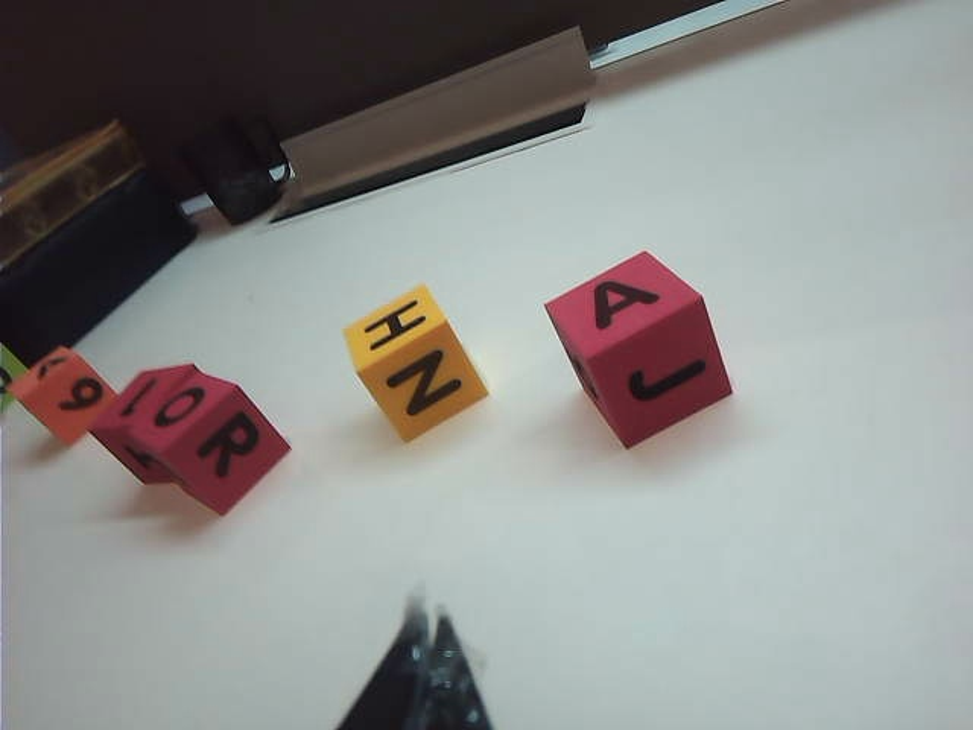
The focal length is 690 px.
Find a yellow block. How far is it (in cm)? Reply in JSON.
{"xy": [414, 364], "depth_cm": 33.2}
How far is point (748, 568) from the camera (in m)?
0.223
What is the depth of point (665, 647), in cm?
21.5
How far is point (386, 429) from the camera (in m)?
0.368
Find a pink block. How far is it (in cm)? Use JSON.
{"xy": [639, 347], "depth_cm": 26.2}
